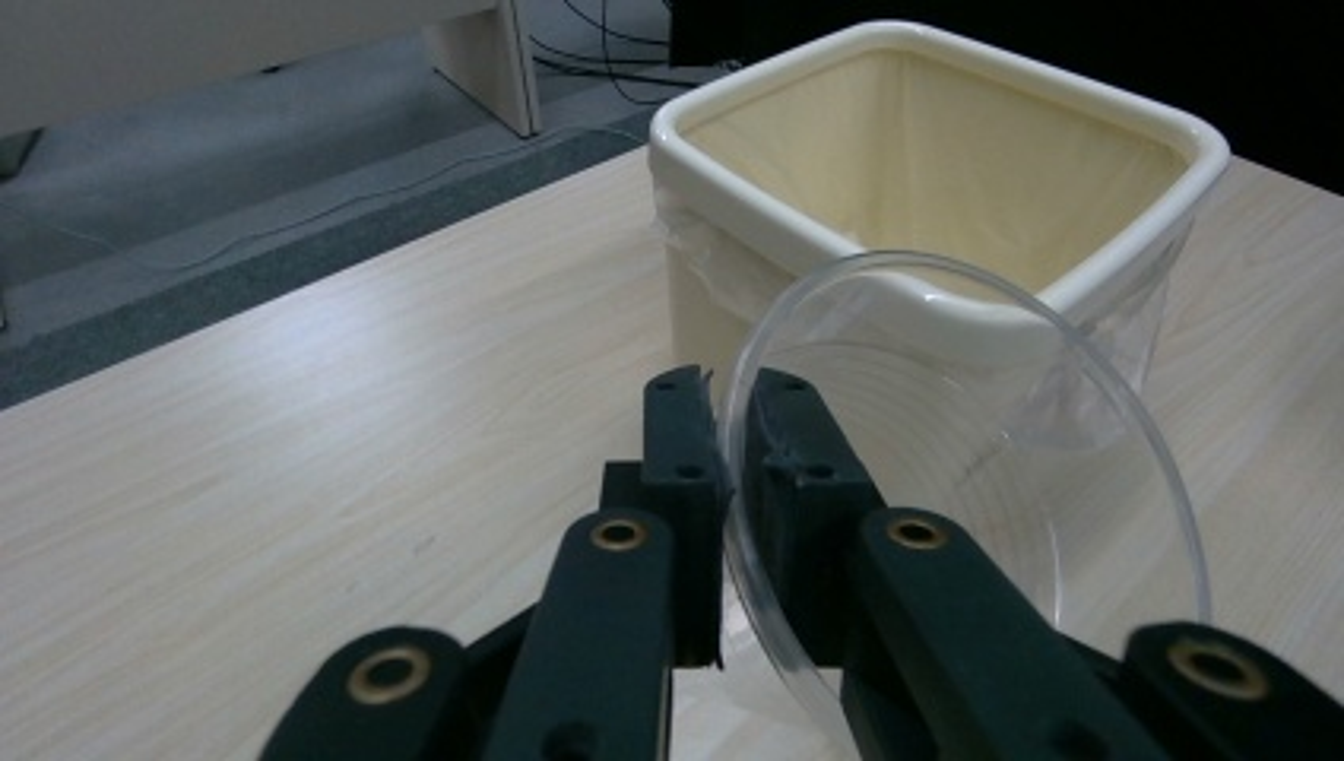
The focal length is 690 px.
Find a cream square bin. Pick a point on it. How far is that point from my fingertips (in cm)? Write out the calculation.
Where the fingertips would meet: at (730, 426), depth ≈ 11.4 cm
Cream square bin: at (898, 137), depth ≈ 33.3 cm
Ahead = object depth - fingertip depth = 33.3 - 11.4 = 21.9 cm
Right of the fingertips ≈ 10.0 cm
Down from the fingertips ≈ -12.5 cm
Total distance = √(ahead² + right² + down²) = √(21.9² + 10.0² + (-12.5)²) = 27.1 cm
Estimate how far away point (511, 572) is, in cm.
29.1
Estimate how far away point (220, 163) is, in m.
1.763
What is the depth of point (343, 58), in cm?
215.6
